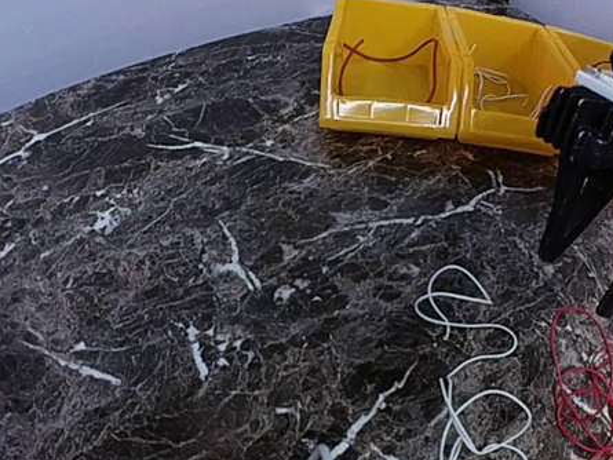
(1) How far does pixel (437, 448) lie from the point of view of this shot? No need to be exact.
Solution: ~25cm.
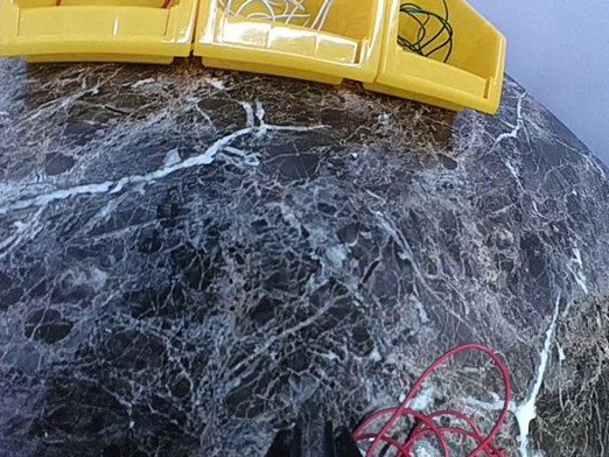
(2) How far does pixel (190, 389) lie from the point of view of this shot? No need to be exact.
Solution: ~14cm.
